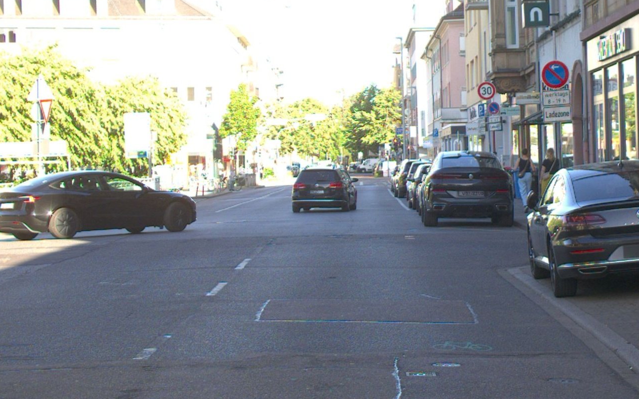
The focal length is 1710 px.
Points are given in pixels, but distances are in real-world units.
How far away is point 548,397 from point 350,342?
355cm

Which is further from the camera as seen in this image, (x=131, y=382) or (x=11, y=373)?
(x=11, y=373)

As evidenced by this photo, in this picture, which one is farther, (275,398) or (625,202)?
(625,202)

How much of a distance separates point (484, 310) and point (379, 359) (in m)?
4.38

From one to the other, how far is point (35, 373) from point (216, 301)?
6018 mm

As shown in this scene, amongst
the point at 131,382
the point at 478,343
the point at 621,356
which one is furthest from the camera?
the point at 478,343

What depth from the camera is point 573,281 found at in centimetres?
1846

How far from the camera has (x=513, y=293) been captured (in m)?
20.2

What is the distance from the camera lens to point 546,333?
50.8 feet

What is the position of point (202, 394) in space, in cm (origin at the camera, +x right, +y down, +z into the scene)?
(-77, 128, 1134)

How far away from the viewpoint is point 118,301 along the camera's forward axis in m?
19.1

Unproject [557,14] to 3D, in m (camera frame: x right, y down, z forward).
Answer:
(7.08, -5.47, 50.55)

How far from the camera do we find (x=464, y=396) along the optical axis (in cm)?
1135

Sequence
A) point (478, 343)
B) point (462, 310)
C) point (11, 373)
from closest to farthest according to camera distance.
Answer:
point (11, 373)
point (478, 343)
point (462, 310)

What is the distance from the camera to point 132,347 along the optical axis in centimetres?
1424

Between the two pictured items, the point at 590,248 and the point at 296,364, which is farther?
the point at 590,248

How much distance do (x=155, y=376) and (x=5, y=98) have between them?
218ft

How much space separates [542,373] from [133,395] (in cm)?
316

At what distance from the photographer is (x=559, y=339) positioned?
15.0 m

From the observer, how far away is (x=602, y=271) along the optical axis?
1782 centimetres

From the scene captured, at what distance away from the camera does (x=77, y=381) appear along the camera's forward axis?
12194mm

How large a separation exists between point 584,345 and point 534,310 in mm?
3339

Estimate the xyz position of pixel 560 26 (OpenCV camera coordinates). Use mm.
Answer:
(7758, -5535, 54830)
